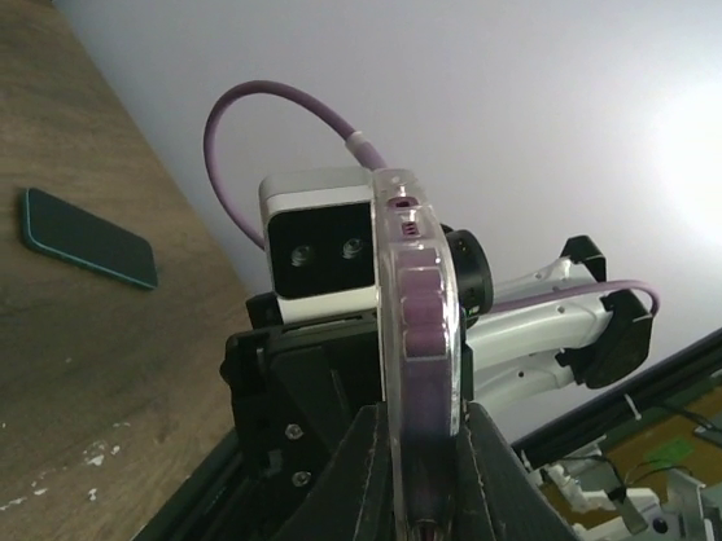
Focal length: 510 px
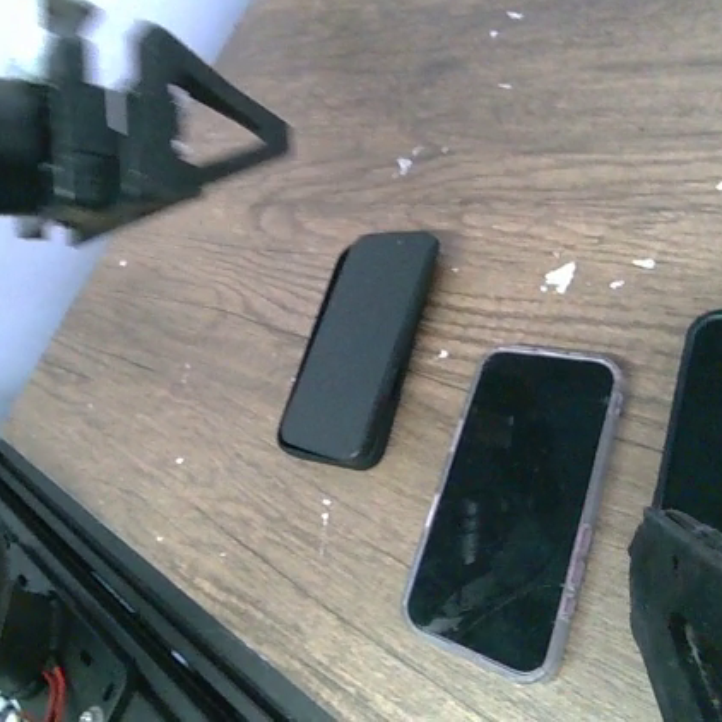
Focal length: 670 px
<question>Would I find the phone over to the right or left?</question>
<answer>right</answer>
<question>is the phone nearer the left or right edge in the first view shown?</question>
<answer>left</answer>
